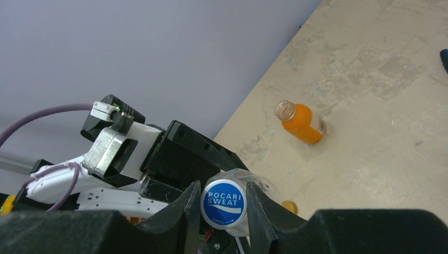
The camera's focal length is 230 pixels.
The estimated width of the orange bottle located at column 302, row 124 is 0.061 m.
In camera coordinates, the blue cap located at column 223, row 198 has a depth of 0.122 m.
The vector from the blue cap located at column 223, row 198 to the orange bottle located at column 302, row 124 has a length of 0.358 m.
